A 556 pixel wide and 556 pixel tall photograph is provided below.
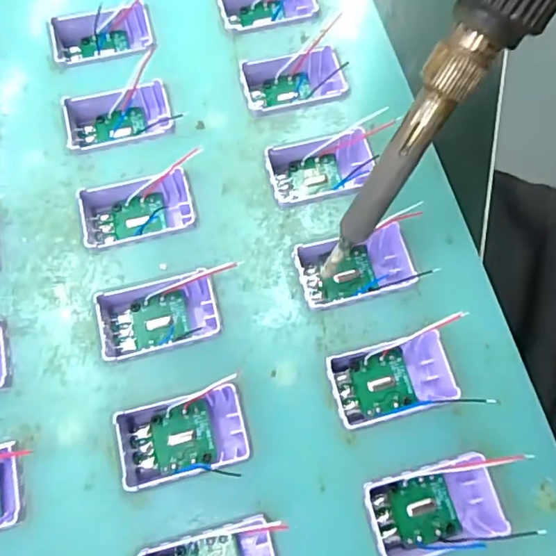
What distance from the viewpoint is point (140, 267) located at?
14.5cm

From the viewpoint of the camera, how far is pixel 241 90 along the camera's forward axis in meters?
0.17

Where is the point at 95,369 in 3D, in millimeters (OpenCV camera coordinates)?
(-47, 24, 136)

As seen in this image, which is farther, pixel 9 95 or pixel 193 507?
pixel 9 95

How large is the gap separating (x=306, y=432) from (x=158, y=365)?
42 mm

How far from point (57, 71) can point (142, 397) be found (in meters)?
0.11

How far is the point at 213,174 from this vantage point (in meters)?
0.15

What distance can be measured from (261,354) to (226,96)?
3.22 inches

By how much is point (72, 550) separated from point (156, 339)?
54mm

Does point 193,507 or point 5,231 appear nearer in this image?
point 193,507

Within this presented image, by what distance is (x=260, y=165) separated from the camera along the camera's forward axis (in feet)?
0.51

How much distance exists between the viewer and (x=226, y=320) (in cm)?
14.1

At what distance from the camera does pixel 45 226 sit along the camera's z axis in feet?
0.48

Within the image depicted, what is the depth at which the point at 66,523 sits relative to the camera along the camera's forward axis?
0.405ft

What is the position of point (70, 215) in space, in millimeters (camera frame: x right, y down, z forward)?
(-59, -18, 149)

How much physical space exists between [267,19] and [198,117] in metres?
0.05

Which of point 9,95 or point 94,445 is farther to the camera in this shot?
point 9,95

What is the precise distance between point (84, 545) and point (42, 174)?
100 mm

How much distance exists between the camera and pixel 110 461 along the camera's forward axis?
128 millimetres

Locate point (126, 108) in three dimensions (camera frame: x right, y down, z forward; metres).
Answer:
(-0.049, -0.055, 0.170)

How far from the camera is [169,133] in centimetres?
15.8
